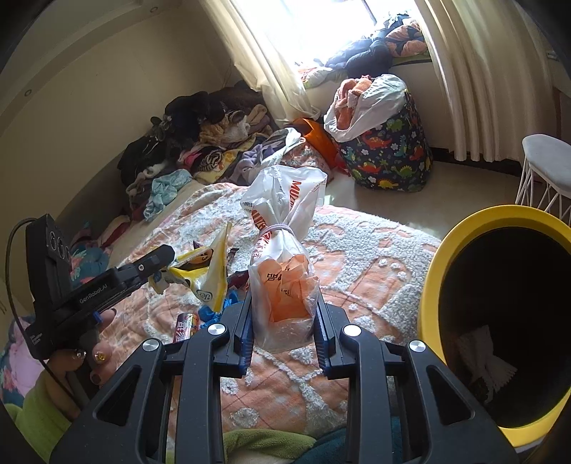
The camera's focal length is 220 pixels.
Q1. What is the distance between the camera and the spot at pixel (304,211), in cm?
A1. The spot at pixel (304,211) lies at roughly 16.5 centimeters from the camera.

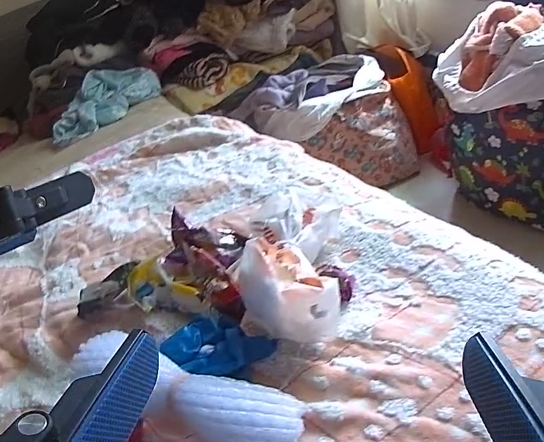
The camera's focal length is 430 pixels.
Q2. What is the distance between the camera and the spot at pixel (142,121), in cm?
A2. The spot at pixel (142,121) lies at roughly 112.9 centimeters from the camera.

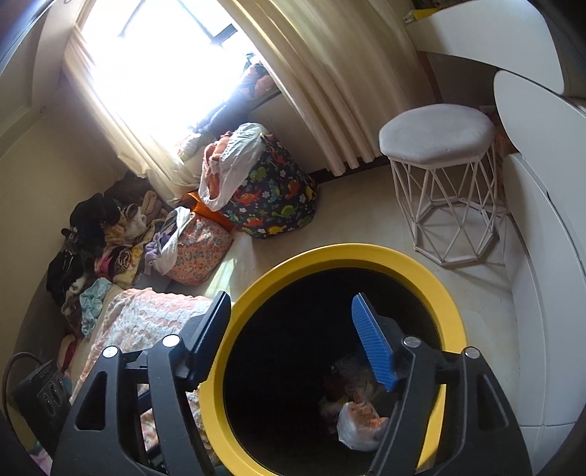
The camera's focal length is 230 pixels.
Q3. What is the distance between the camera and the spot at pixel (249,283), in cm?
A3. The spot at pixel (249,283) lies at roughly 117.8 centimeters from the camera.

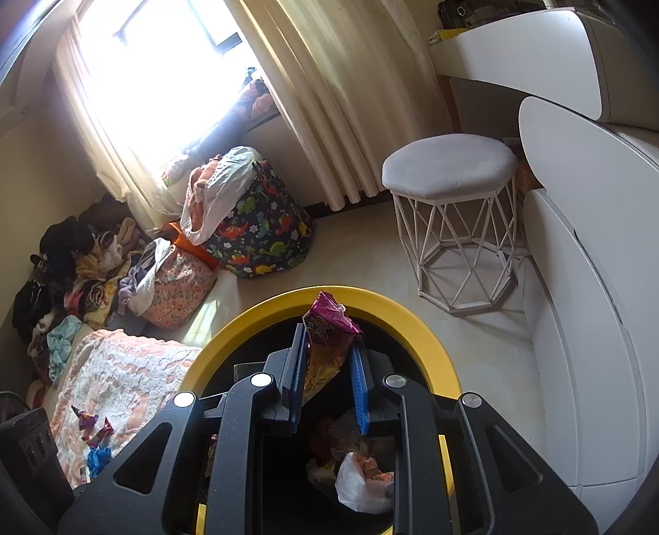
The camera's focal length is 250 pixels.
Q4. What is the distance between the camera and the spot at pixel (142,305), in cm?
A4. The spot at pixel (142,305) lies at roughly 111.2 centimeters from the camera.

